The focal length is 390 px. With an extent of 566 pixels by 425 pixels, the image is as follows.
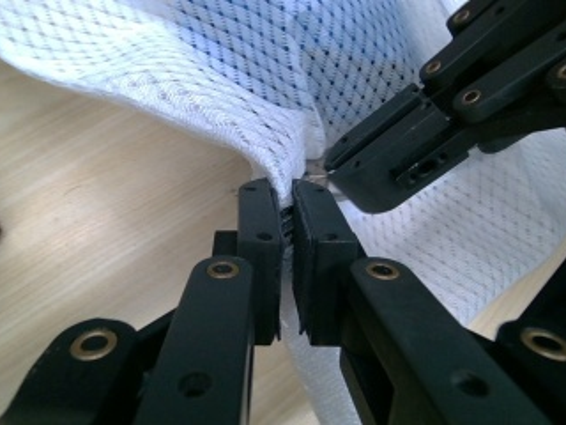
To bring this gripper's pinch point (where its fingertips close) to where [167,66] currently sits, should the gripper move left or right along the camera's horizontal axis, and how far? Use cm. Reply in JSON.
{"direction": "left", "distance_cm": 4.1}

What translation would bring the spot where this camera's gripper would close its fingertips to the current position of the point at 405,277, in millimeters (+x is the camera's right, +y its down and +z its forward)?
(21, 10, -37)

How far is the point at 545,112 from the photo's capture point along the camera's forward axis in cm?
9.9

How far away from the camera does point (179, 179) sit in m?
0.185

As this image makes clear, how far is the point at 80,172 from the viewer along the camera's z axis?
6.87 inches

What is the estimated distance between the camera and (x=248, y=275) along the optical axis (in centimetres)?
7.4

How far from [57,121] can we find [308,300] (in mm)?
164

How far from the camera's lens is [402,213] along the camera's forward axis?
0.196 meters

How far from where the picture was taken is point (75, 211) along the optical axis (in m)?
0.167

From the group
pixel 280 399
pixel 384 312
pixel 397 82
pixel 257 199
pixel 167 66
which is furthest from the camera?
pixel 397 82

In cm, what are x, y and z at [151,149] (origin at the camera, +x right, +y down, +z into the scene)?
(-6.6, -3.1, 18.8)

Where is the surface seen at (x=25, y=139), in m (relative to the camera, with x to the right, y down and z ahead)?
(-0.123, -0.035, 0.174)

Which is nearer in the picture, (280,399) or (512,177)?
(280,399)

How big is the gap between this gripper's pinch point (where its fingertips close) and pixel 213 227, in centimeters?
7.6

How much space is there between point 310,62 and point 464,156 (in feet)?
0.277

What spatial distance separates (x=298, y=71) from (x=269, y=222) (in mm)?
102

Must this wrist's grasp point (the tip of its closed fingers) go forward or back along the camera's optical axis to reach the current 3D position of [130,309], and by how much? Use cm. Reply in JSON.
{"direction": "forward", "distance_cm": 4.5}

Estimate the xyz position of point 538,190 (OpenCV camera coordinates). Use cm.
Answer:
(13.8, -1.2, 21.7)

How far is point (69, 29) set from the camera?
0.456ft

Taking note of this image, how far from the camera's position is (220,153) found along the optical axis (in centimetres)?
19.6

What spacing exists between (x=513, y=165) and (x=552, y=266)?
0.197ft

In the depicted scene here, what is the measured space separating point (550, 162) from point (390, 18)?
0.126 m

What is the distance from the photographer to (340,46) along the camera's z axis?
0.174 m

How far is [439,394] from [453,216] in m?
0.170

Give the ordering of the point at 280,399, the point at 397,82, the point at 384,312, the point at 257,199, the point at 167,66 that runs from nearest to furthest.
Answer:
the point at 384,312, the point at 257,199, the point at 167,66, the point at 280,399, the point at 397,82

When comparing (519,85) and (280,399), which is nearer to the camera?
(519,85)

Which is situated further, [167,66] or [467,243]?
[467,243]
